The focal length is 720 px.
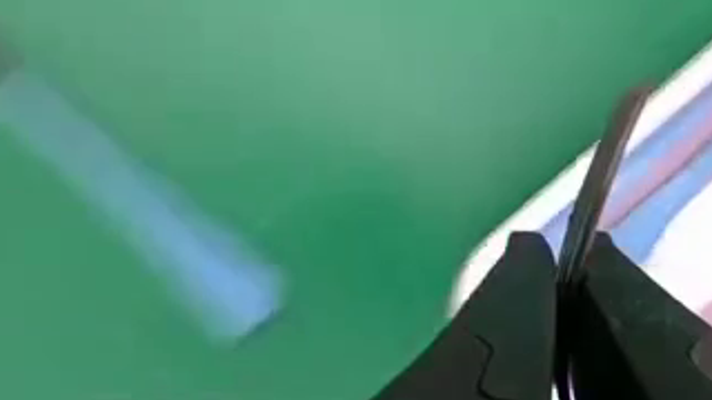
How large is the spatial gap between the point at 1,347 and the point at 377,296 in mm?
104

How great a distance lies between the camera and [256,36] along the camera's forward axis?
220mm

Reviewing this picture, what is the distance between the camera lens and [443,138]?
0.227 m

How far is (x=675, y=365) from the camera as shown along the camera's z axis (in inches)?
2.49

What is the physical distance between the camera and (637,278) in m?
0.083

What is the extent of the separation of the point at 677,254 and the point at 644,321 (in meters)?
0.177

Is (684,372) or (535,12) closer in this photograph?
(684,372)

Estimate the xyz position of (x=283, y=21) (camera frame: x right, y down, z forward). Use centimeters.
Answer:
(-2.1, -5.4, 22.0)

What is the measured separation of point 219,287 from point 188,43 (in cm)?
7.2

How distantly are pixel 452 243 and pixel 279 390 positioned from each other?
0.068 metres

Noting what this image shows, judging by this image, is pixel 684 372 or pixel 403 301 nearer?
pixel 684 372

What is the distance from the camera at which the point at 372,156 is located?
22.6 cm

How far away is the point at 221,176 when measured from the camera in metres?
0.223

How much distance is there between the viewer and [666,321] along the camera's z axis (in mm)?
72

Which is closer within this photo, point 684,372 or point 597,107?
point 684,372

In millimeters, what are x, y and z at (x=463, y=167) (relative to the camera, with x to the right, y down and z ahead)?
(35, -10, 229)

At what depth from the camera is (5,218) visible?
0.220 metres

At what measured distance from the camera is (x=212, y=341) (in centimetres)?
22.7

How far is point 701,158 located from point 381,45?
0.377 ft

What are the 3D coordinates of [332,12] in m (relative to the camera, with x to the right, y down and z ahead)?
(-0.007, -0.057, 0.220)

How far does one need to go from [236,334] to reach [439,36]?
0.359 feet
